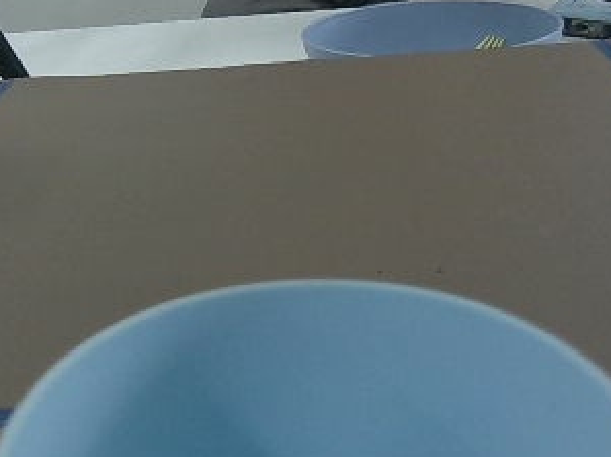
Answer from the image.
In camera coordinates, the surface at (171, 203) has a depth of 42.8 centimeters.
In this image, the depth of the surface at (318, 35) is roughly 75.6 centimeters.
From the camera, the surface at (288, 183) is more distant than the surface at (450, 263) by 8.3 centimeters.
The distance separating the surface at (165, 322) and the surface at (415, 320) is roughly 4.5 centimeters.
For the surface at (165, 322) versus the surface at (3, 367), the deeper object is the surface at (3, 367).
